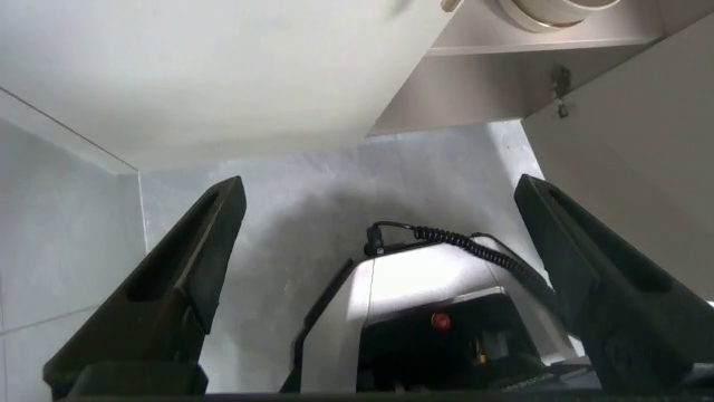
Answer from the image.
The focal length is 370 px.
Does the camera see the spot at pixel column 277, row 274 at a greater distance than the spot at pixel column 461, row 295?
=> Yep.
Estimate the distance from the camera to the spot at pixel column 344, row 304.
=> 0.541 m.
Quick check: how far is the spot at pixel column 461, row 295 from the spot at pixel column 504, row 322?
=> 0.089 m.
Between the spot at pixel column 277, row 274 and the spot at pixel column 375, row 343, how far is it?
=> 0.275 m.
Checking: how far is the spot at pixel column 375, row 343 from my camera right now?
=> 0.545 m.
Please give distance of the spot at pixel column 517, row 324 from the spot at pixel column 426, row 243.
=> 0.204 m.
